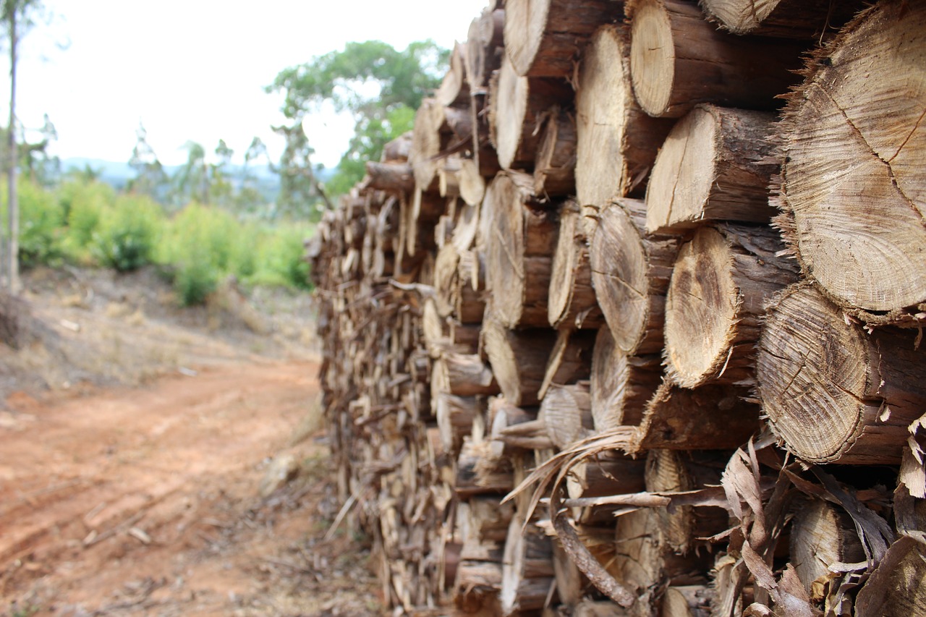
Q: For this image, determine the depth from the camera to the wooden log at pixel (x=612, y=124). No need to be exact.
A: 105 centimetres
